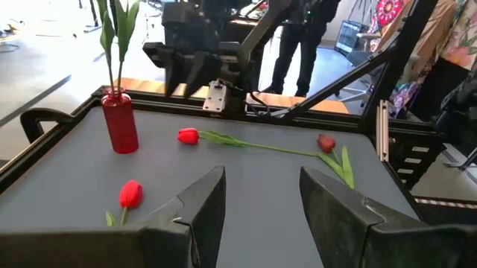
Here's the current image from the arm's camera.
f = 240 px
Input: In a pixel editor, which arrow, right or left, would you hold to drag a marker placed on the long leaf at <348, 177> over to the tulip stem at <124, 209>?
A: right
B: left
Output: B: left
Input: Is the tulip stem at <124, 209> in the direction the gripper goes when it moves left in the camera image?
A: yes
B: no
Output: A: yes
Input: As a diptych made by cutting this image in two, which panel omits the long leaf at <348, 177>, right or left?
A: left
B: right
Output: A: left
